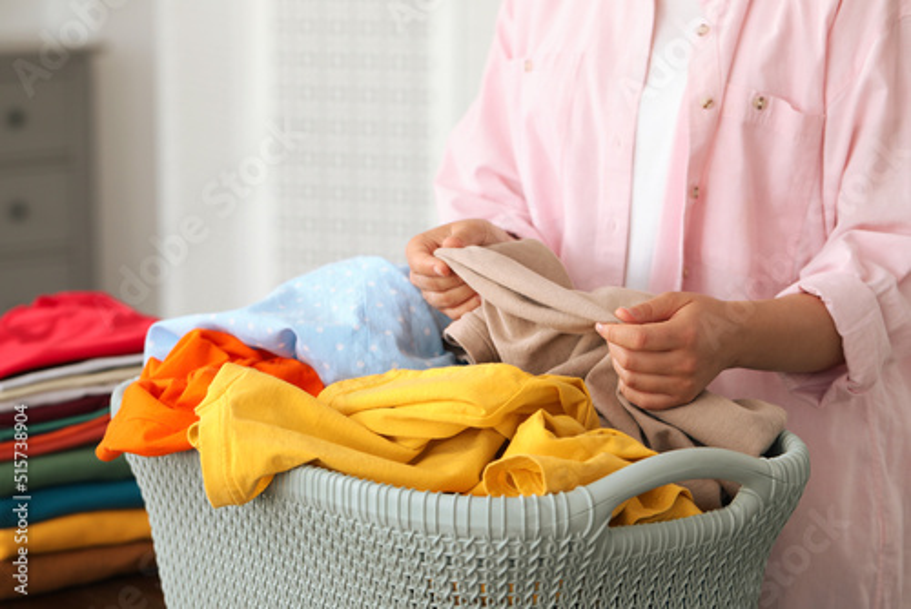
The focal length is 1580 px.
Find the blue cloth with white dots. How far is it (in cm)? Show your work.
Pixel: (332, 323)
Opposite edges: (150, 330), (449, 319)
Apparent span = √((449 - 150)² + (330 - 319)²) = 299 px
Real span ≈ 25.7 cm
Depth = focal length · real span / apparent span = 1580 · 25.7 / 299 = 135.8 cm
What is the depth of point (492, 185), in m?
1.619
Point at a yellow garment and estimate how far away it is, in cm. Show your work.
Pixel: (410, 433)
Opposite edges: (192, 425), (647, 451)
Apparent span = √((647 - 192)² + (451 - 425)²) = 456 px
Real span ≈ 32.8 cm
Depth = focal length · real span / apparent span = 1580 · 32.8 / 456 = 113.6 cm
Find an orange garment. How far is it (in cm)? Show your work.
Pixel: (184, 391)
Opposite edges: (95, 449), (296, 360)
Apparent span = √((296 - 95)² + (449 - 360)²) = 220 px
Real span ≈ 17.5 cm
Depth = focal length · real span / apparent span = 1580 · 17.5 / 220 = 125.7 cm
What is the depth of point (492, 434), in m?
1.153
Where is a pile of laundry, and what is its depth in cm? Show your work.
Pixel: (419, 389)
Opposite edges: (141, 378), (780, 411)
Apparent span = √((780 - 141)² + (411 - 378)²) = 640 px
Real span ≈ 49.0 cm
Depth = focal length · real span / apparent span = 1580 · 49.0 / 640 = 121.0 cm
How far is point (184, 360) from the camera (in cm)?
130.7
